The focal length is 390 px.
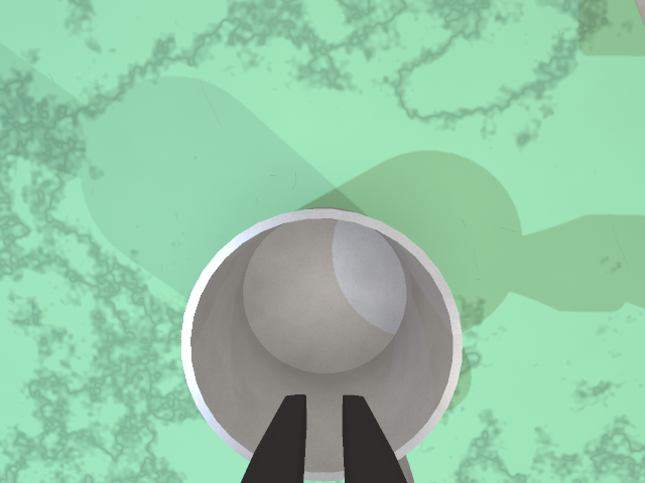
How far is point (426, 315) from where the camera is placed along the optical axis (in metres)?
0.156

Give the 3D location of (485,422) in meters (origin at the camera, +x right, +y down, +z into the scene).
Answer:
(0.088, 0.097, 0.208)

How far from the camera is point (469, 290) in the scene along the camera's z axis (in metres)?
0.201

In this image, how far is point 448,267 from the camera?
20.0cm

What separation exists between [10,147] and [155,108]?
79 millimetres

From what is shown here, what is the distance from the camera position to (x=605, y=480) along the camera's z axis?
0.209 m

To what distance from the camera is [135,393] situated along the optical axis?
8.27 inches

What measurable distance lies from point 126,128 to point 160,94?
25 mm

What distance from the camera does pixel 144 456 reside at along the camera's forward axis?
213mm

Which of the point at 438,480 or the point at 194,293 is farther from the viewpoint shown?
the point at 438,480

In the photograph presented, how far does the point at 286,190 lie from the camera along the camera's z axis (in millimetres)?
198

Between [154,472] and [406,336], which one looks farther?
[154,472]

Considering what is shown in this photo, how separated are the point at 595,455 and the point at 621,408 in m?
0.029

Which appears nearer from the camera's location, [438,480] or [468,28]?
[468,28]

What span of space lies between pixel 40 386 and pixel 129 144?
0.141m

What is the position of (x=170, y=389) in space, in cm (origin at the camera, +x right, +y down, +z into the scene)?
(-8.2, 8.1, 20.9)

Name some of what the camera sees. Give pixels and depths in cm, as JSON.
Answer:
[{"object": "mug", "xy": [321, 334], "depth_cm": 20.1}]

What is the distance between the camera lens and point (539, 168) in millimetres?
194
